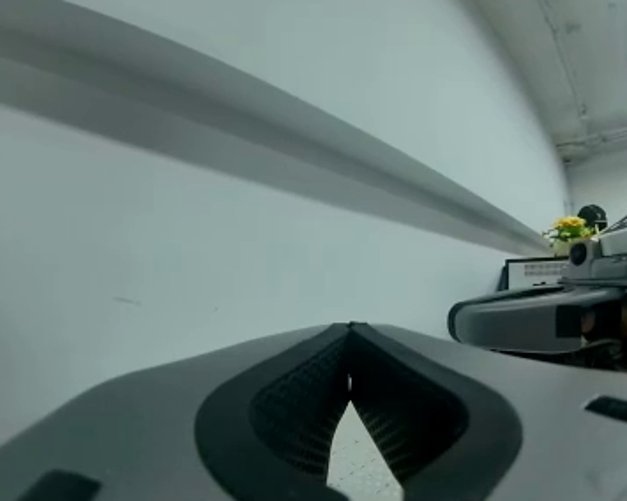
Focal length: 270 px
Of point column 362, row 6 and point column 541, row 30, is the latter farther from the camera?
yes
Find the depth of point column 189, row 66.
0.405 m
Camera distance of point column 578, row 313?
0.101 m
Looking at this photo, what's the depth of point column 430, row 2?
0.786 m
